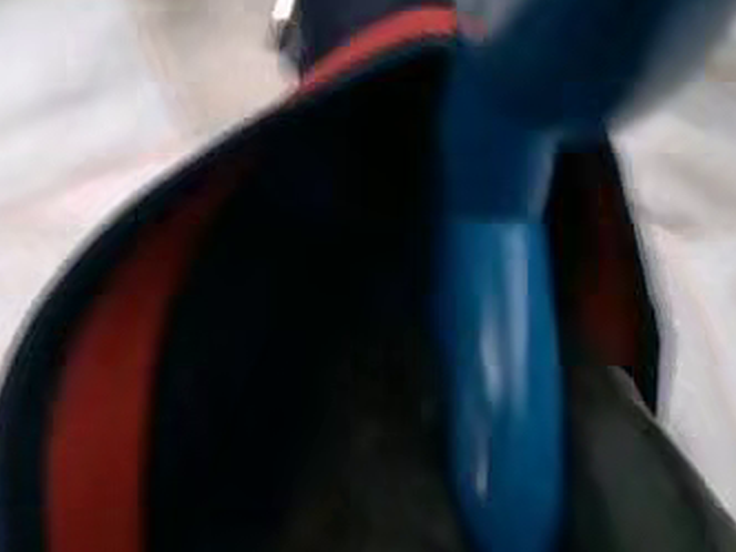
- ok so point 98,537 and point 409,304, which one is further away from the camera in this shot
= point 98,537
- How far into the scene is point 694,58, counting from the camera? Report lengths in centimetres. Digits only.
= 6.9
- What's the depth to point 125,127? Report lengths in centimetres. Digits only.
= 95.6
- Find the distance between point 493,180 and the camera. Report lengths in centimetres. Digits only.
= 6.8
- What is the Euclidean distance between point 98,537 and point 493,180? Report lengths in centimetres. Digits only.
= 7.4
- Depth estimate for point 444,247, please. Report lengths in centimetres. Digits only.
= 7.1
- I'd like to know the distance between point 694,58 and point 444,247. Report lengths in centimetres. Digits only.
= 2.4
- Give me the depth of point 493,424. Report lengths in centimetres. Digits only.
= 6.5
